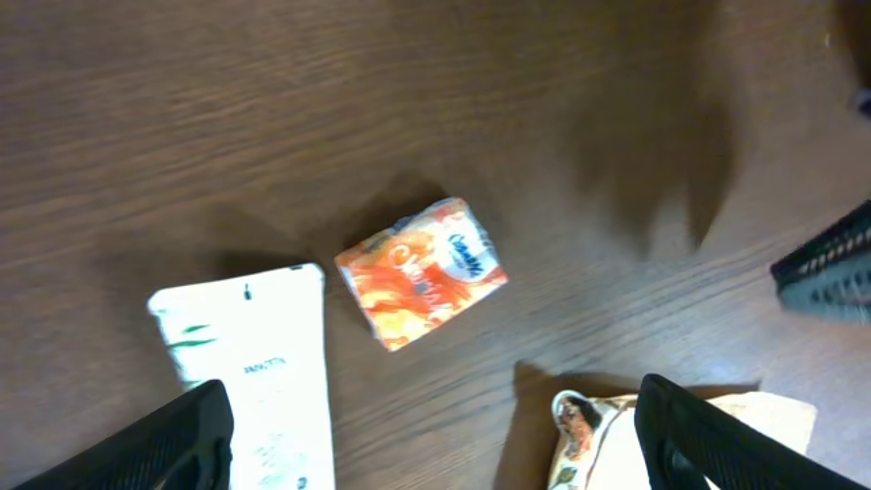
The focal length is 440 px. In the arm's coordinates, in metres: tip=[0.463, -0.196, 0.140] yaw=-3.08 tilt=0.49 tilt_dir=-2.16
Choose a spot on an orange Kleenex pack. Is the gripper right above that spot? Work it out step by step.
Orange Kleenex pack: at (422, 271)
Going straight down, the gripper lands at: (355, 298)
Error right in the picture ≈ 0.033 m
Error up in the picture ≈ 0.012 m
Picture right, in the arm's axes = (cos(yaw), sin(yaw)) = (cos(-3.08), sin(-3.08)) = (-0.998, -0.062)
Picture up, in the arm's axes = (-sin(yaw), cos(yaw)) = (0.062, -0.998)
Move = error right * picture right + error up * picture up = 0.033 * (-0.998, -0.062) + 0.012 * (0.062, -0.998) = (-0.032, -0.014) m
Goal = tip + move = (0.463, -0.196) + (-0.032, -0.014) = (0.431, -0.210) m
Distance to move = sqrt((-0.032)^2 + (-0.014)^2) = 0.035 m
Lined up (within 0.02 m)? 0.035 >= 0.02, so no
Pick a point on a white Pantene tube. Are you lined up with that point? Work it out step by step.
White Pantene tube: at (242, 321)
Going straight down, the gripper lands at: (355, 298)
Error right in the picture ≈ -0.050 m
Error up in the picture ≈ -0.007 m
Picture right, in the arm's axes = (cos(yaw), sin(yaw)) = (cos(-3.08), sin(-3.08)) = (-0.998, -0.062)
Picture up, in the arm's axes = (-sin(yaw), cos(yaw)) = (0.062, -0.998)
Move = error right * picture right + error up * picture up = -0.050 * (-0.998, -0.062) + (-0.007) * (0.062, -0.998) = (0.049, 0.010) m
Goal = tip + move = (0.463, -0.196) + (0.049, 0.010) = (0.512, -0.186) m
Distance to move = sqrt(0.049^2 + 0.010^2) = 0.050 m
Lined up (within 0.02 m)? 0.050 >= 0.02, so no
